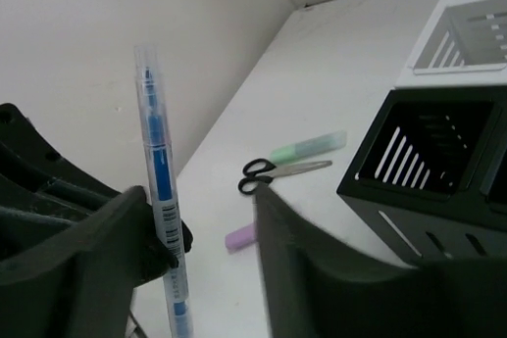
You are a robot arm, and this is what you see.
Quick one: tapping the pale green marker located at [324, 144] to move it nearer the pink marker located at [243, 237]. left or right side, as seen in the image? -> right
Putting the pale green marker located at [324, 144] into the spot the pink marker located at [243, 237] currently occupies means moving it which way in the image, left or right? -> left
